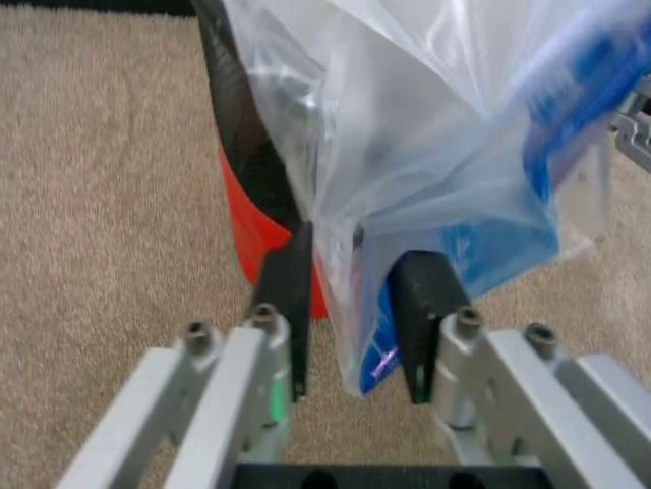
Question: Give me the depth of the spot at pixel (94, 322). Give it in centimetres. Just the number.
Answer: 31.2

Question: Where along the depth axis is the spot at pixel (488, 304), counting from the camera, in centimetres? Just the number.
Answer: 41.1

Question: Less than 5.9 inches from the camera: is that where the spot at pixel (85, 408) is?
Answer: Nope.

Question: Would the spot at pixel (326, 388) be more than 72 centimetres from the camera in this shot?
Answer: Nope.

